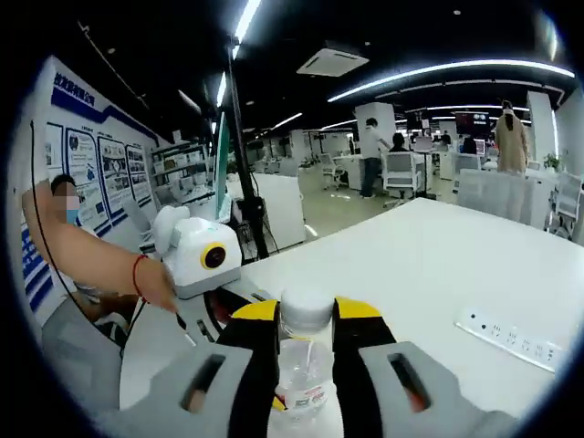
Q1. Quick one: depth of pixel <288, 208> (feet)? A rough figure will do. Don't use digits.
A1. seven feet

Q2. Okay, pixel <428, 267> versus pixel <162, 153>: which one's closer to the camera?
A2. pixel <428, 267>

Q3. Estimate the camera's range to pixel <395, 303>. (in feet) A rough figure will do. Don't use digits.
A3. one foot

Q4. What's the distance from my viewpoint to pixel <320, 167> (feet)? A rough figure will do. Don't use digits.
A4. seventeen feet

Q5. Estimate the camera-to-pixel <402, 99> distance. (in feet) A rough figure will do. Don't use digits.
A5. fifteen feet

